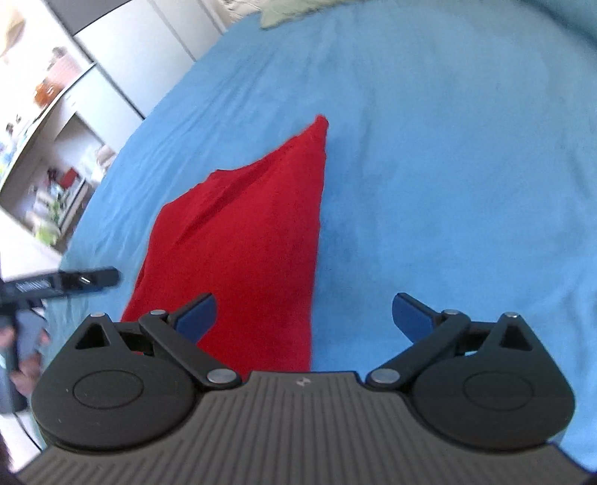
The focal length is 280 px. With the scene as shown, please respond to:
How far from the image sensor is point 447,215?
0.655 feet

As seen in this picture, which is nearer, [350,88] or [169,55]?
[350,88]

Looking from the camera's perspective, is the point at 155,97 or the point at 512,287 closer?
the point at 512,287

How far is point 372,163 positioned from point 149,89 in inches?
39.79

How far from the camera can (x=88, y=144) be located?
0.875 metres

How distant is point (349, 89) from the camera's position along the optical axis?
1.186 feet

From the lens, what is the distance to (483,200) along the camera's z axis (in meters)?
0.193

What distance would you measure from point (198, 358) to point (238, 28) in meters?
1.394

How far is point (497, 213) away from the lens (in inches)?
7.15

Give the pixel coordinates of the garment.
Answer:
(243, 238)

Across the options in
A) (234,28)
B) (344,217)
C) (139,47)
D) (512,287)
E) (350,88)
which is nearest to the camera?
(512,287)

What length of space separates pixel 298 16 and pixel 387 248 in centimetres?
94.0

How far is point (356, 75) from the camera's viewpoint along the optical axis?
37.9 cm

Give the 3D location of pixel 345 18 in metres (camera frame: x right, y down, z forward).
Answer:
(0.120, -0.645, 0.629)

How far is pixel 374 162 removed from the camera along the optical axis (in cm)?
26.1

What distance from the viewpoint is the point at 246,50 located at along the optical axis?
0.720 metres

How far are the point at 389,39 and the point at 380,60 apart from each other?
0.116 metres

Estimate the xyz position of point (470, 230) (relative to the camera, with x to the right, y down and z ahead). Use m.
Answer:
(0.127, -0.004, 0.185)
